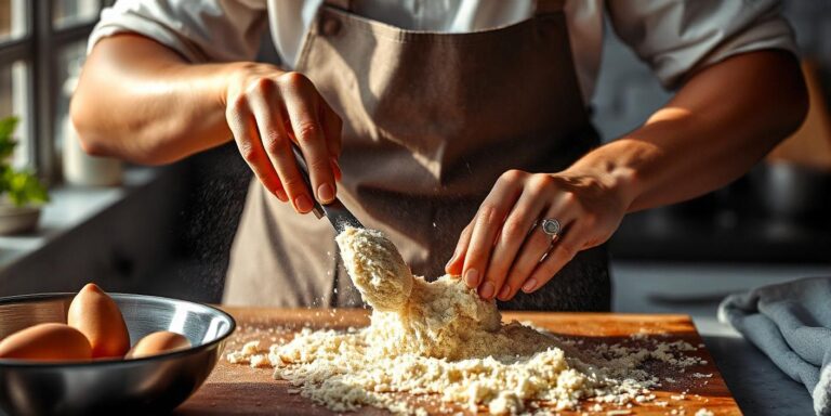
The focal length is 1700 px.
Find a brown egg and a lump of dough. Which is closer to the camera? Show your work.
Brown egg: at (99, 322), depth ≈ 125.1 cm
Lump of dough: at (376, 268), depth ≈ 138.1 cm
Compare the depths: 125.1 < 138.1
Answer: brown egg
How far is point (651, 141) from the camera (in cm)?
150.2
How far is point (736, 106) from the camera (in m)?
1.539
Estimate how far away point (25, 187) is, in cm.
186.0
